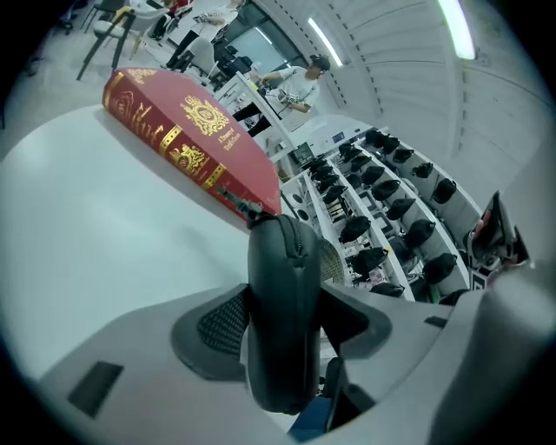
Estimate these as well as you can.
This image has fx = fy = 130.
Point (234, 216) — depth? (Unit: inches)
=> 6.7 inches
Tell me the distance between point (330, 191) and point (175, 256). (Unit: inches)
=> 52.3 inches
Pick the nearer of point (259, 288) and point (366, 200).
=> point (259, 288)
